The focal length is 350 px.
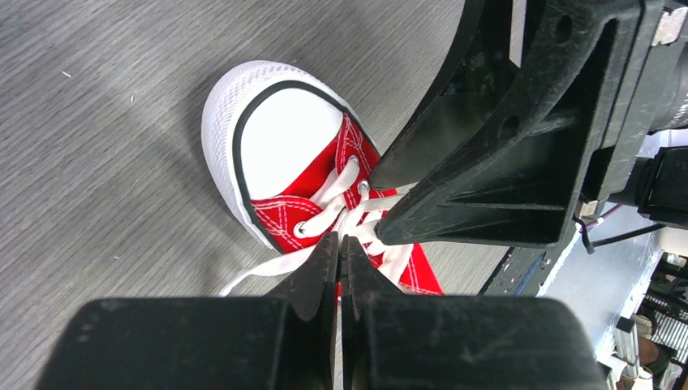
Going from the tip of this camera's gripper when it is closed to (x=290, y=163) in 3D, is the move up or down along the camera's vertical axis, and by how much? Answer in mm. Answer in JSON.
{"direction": "up", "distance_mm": 33}

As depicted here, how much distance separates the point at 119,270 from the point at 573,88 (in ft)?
0.683

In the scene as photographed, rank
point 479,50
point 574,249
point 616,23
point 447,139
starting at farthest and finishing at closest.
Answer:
point 574,249
point 447,139
point 479,50
point 616,23

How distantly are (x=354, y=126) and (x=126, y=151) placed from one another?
11.3 centimetres

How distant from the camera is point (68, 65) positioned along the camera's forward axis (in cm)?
14.6

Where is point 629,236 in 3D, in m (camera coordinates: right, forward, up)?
(0.498, 0.606, -0.070)

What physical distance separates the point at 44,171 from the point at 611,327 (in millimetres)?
930

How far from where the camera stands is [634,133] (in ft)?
0.394

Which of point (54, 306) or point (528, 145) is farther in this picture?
point (54, 306)

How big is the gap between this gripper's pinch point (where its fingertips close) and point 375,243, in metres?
0.062

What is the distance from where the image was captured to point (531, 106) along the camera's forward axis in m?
0.109

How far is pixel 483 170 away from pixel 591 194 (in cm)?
4.8

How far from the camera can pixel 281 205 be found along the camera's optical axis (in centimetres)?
16.8

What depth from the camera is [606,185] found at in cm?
13.6

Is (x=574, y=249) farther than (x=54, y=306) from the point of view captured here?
Yes

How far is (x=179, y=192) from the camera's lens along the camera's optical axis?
18.3 cm

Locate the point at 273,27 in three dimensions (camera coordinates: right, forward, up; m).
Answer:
(-0.039, 0.193, 0.093)

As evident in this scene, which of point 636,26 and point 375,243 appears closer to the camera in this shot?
point 636,26

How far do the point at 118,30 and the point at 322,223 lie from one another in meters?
0.127

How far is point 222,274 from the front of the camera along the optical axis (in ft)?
0.676

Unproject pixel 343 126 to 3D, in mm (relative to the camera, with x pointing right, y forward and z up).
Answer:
(0, 184, 36)

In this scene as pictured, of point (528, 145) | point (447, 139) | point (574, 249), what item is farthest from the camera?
point (574, 249)

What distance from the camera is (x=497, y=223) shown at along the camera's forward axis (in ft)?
0.528

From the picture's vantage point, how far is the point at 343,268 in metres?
0.103

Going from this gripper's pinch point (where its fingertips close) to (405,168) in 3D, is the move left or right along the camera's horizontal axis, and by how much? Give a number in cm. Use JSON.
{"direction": "right", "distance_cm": 3.6}

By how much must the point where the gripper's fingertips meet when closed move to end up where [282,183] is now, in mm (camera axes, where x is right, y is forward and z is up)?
(-26, 17, 24)

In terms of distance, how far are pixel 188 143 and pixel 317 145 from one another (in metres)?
0.067
